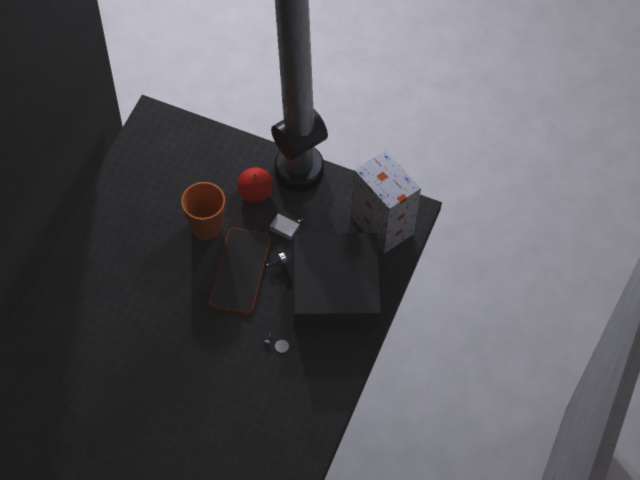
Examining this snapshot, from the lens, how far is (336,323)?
2.192 m

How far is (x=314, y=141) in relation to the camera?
7.339ft

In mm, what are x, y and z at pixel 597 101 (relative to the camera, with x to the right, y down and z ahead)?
(695, -347, 3268)

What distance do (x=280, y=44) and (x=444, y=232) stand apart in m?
1.135

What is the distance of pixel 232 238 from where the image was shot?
228.6 cm

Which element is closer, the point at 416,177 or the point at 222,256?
the point at 222,256

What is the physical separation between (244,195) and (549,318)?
973 mm

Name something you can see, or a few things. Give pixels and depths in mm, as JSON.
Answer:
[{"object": "block", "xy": [284, 227], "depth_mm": 2291}, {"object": "phone", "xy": [240, 271], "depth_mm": 2255}]

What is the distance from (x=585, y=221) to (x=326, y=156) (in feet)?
2.097

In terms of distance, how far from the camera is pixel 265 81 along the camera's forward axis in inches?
129.08

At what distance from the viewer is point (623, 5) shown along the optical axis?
3420 mm

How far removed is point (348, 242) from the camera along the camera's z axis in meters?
2.225

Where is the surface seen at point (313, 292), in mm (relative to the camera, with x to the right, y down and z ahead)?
(-11, 88, 2177)

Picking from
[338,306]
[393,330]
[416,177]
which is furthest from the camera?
[416,177]

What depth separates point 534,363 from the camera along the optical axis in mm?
2915

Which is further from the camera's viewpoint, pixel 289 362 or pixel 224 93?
pixel 224 93

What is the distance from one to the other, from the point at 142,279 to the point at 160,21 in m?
1.284

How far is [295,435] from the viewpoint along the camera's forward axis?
6.952 feet
